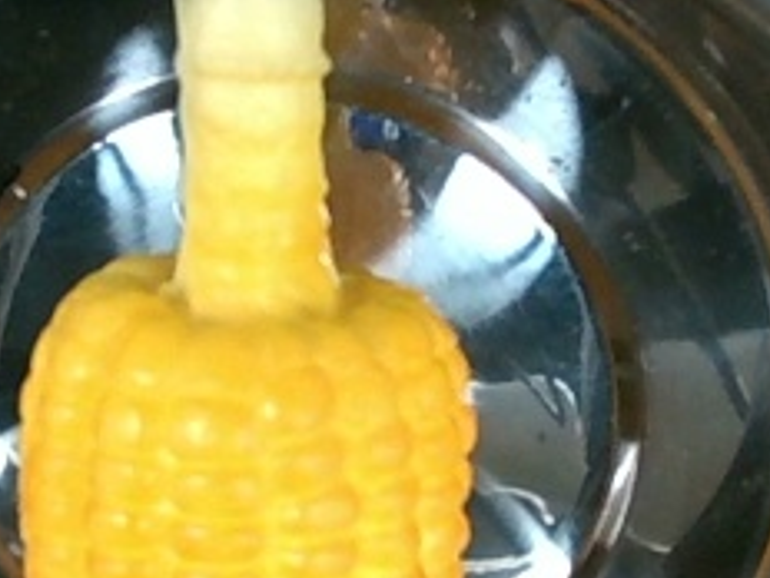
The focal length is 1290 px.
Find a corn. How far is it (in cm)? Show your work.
Location: (247, 420)
Opposite edges: (24, 518), (462, 518)
Apparent size = 462 - 24 = 438 px
True size: about 4.4 cm
Distance from the camera = focal length * true size / apparent size = 1290 * 4.4 / 438 = 13.0 cm
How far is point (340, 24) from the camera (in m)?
0.231
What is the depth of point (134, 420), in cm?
12.0
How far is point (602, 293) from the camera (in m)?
0.242
